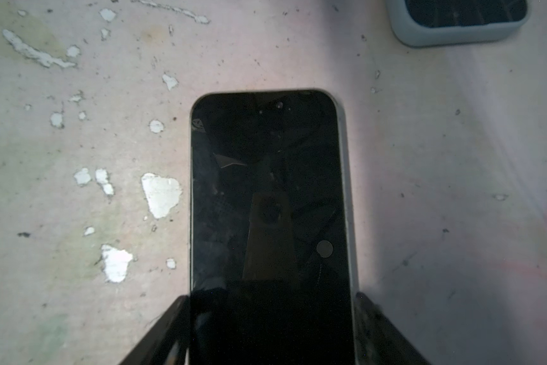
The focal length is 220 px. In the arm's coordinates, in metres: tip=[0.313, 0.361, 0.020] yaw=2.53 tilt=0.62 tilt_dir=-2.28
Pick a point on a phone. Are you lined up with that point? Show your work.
Phone: at (272, 236)
Spot straight below the gripper: (265, 306)
Gap right in the picture ~ 0.003 m
Gap up in the picture ~ 0.028 m
Picture right, in the arm's axes = (cos(yaw), sin(yaw)) = (cos(2.53), sin(2.53)) = (-0.819, 0.574)
Picture up, in the arm's axes = (-sin(yaw), cos(yaw)) = (-0.574, -0.819)
Move = gap right * picture right + gap up * picture up = 0.003 * (-0.819, 0.574) + 0.028 * (-0.574, -0.819) = (-0.019, -0.021) m
New position = tip + move = (0.313, 0.361) + (-0.019, -0.021) = (0.294, 0.340) m
Length of the move = sqrt((-0.019)**2 + (-0.021)**2) = 0.028 m
Lined up (within 0.02 m)? 0.028 >= 0.02, so no
